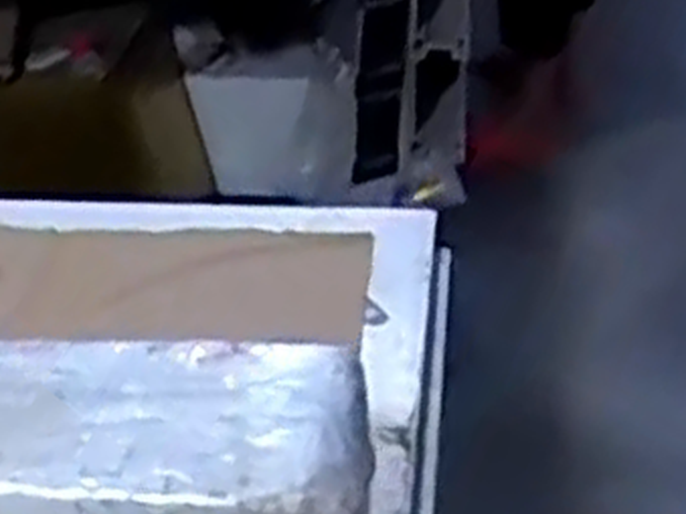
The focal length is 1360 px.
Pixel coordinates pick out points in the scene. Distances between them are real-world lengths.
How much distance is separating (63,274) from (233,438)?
1.276 feet

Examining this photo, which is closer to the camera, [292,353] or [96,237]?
[292,353]

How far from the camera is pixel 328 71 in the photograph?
2171 millimetres

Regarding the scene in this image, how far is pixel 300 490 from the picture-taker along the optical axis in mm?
550

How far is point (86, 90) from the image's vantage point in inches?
69.94

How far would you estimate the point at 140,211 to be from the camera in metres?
0.971

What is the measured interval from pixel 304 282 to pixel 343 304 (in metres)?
0.032

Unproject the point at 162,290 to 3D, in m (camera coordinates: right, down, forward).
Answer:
(-0.125, 0.023, 0.935)

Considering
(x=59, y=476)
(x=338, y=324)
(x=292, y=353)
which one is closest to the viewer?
(x=59, y=476)

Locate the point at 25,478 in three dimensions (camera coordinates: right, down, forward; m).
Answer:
(-0.132, 0.092, 0.554)

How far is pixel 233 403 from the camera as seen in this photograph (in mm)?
597

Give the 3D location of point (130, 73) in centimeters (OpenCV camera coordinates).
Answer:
(-30.5, -26.3, 194.1)

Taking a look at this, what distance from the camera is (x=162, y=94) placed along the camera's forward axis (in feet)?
6.599

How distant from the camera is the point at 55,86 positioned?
70.69 inches

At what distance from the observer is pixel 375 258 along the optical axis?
3.000 feet

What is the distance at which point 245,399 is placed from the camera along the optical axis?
0.597m

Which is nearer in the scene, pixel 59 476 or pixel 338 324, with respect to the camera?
pixel 59 476

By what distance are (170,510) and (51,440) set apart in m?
0.061

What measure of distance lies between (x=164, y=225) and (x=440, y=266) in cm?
19.3

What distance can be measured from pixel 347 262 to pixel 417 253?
0.162ft

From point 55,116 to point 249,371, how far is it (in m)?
1.270

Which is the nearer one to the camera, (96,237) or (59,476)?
(59,476)

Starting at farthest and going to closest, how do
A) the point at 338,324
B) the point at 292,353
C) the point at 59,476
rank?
the point at 338,324
the point at 292,353
the point at 59,476
